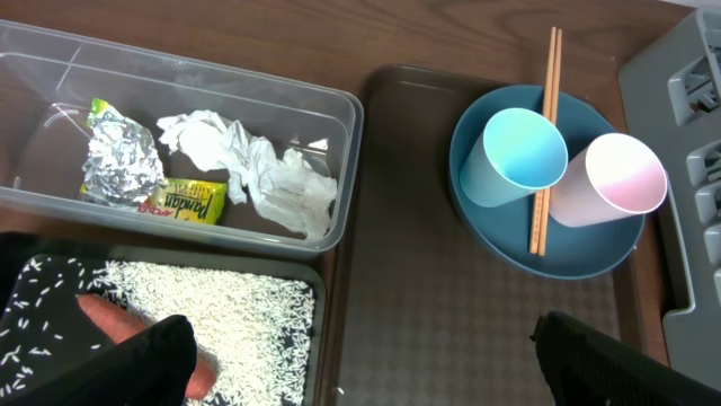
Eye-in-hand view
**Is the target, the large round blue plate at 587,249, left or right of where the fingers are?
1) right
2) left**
1

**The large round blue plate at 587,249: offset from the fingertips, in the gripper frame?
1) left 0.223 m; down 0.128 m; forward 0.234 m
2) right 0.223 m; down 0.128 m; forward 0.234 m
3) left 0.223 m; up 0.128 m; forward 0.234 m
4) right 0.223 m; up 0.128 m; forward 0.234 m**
2

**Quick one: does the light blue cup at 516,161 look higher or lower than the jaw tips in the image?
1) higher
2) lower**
1

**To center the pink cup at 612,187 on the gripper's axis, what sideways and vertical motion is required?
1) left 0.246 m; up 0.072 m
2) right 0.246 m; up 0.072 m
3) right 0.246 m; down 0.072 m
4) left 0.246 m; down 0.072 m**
3

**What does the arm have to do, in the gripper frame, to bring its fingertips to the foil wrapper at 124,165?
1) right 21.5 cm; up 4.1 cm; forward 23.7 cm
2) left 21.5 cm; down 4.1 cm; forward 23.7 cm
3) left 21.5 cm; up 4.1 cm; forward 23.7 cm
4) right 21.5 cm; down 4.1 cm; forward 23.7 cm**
2

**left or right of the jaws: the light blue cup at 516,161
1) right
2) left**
1

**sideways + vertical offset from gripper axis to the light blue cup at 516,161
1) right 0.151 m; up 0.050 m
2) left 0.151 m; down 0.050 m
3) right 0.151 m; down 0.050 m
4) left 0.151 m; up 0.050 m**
3

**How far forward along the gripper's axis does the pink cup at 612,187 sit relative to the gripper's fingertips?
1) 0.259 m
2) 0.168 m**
1

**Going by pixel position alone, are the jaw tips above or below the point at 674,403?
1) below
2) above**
2

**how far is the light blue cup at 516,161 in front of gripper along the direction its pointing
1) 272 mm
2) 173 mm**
1

